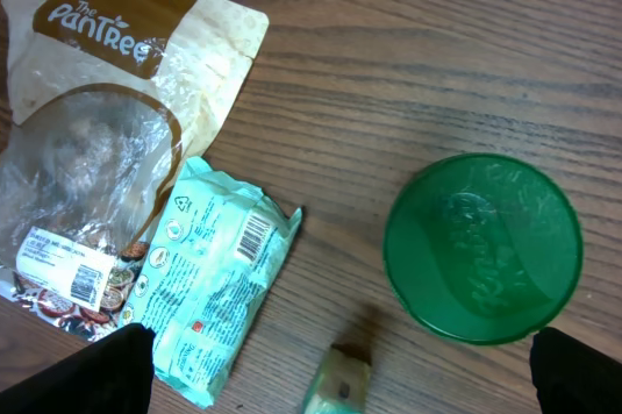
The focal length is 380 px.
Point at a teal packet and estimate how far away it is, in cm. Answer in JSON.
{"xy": [216, 292], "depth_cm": 21.4}
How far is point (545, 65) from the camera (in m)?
0.196
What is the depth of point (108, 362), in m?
0.077
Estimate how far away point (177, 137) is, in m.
0.218
